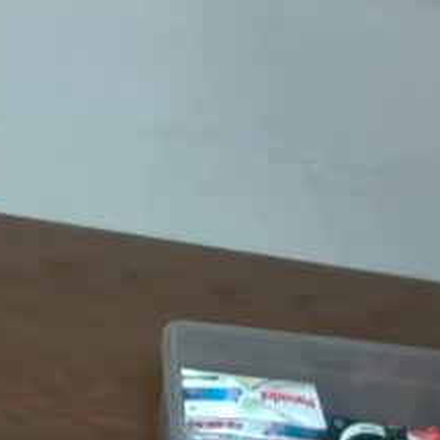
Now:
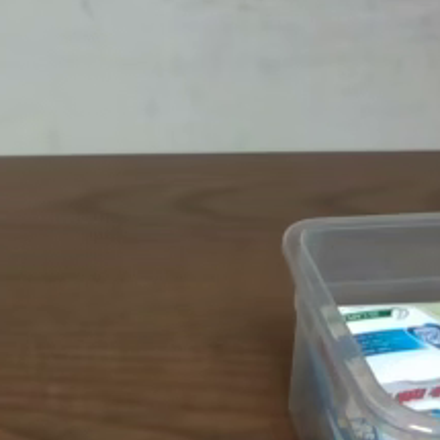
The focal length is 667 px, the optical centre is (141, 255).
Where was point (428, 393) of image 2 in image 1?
[225, 425]
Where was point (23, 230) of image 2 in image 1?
[13, 276]
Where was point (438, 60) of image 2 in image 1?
[317, 201]
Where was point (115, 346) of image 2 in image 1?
[63, 368]
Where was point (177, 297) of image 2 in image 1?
[106, 342]
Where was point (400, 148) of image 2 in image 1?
[285, 253]
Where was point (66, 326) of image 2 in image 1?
[34, 350]
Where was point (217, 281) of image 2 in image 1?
[134, 335]
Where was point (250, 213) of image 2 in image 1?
[168, 289]
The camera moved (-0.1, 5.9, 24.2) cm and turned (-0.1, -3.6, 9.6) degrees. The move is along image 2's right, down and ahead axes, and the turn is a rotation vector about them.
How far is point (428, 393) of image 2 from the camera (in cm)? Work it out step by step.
Match in image 1: (225, 425)
Lens distortion: small
Without the rotation = (225, 425) rotated by (0.1, 3.6, -9.6) degrees = (295, 406)
Parallax in x = 295 - 428 = -133 px
Pixels from centre = 295 - 141 = 154 px
Depth = (focal length · move right - pixels from centre · move ahead) / parallax = (667 · (-0.1) - 154 · 24.2) / (-133) = (-66.7 - 3726.8) / (-133) = -3793.5 / (-133) = 28.5 cm
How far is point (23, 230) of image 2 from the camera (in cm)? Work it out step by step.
Match in image 1: (13, 276)
Lens distortion: small
Without the rotation = (13, 276) rotated by (0.1, 3.6, -9.6) degrees = (61, 292)
Parallax in y = 292 - 230 = 62 px
Pixels from centre = 292 - 255 = 37 px
Depth = (focal length · move down - pixels from centre · move ahead) / parallax = (667 · 5.9 - 37 · 24.2) / 62 = (3935.3 - 895.4) / 62 = 3039.9 / 62 = 49.0 cm
